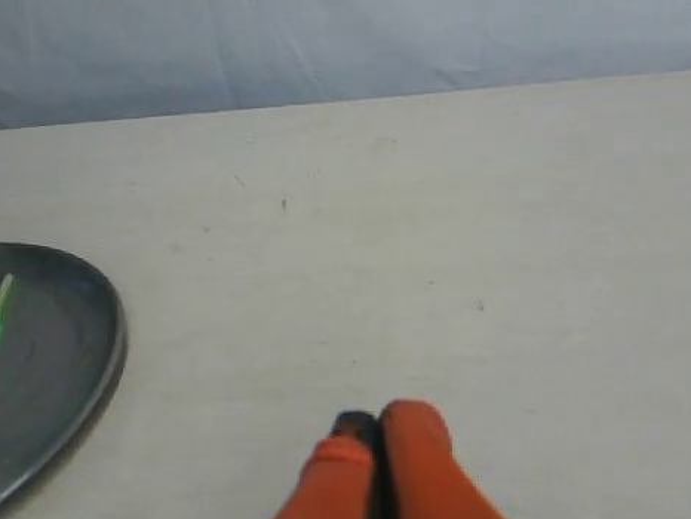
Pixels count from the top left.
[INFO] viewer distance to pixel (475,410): 354 millimeters
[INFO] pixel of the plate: (88,371)
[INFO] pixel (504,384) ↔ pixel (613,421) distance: 54 millimeters
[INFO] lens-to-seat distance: no seat in this image
